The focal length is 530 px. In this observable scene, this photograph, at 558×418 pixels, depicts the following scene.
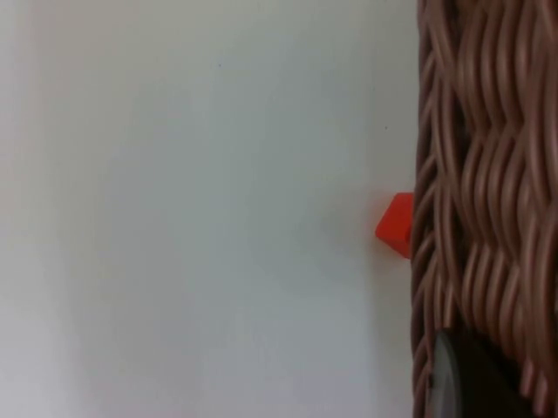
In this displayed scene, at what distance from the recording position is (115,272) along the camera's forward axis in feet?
0.868

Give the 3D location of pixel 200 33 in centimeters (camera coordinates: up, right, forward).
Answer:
(9.6, -4.3, 27.9)

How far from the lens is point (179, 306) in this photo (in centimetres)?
27.6

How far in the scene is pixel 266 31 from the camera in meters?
0.292

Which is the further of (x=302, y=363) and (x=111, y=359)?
(x=302, y=363)

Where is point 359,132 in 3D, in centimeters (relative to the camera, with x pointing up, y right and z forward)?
(5.1, 4.5, 31.4)

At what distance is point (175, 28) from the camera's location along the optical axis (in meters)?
0.274

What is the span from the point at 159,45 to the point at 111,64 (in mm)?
26

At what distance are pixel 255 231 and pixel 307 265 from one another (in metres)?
0.037

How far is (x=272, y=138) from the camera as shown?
0.294m

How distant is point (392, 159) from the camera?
12.70 inches

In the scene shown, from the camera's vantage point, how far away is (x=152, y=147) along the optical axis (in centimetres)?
27.0

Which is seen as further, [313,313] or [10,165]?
[313,313]

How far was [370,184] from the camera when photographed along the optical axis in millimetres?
317

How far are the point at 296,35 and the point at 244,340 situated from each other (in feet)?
0.559

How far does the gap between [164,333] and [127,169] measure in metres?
0.085

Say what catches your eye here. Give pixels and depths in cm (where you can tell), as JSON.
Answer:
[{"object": "weave", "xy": [488, 174]}, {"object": "small red block", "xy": [397, 225], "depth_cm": 30.3}]
